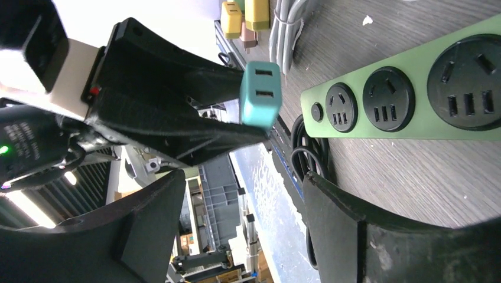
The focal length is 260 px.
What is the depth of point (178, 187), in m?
0.136
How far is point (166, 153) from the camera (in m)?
0.202
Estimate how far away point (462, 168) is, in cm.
14.1
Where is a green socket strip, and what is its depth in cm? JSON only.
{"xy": [426, 127], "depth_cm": 12.2}
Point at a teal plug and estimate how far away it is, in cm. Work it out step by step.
Pixel: (262, 85)
Edge pixels: (261, 62), (261, 128)
Apparent size = 128 - 62 = 66 px
True size ≈ 4.8 cm
Depth = focal length × true size / apparent size = 260 × 4.8 / 66 = 18.9 cm
